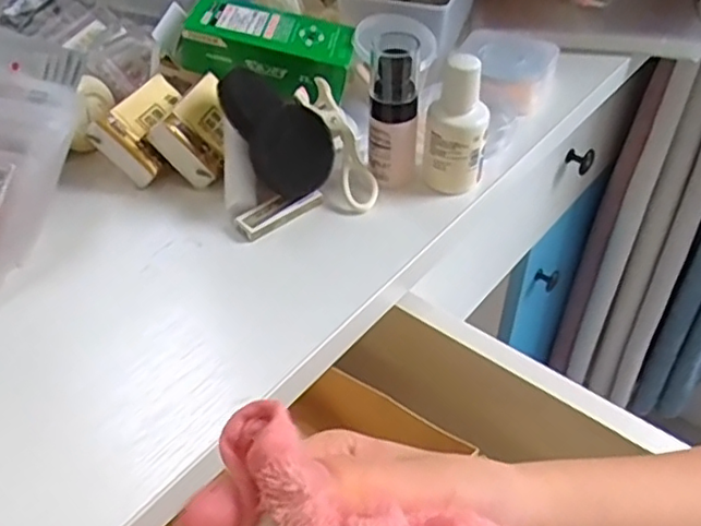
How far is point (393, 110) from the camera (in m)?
0.444
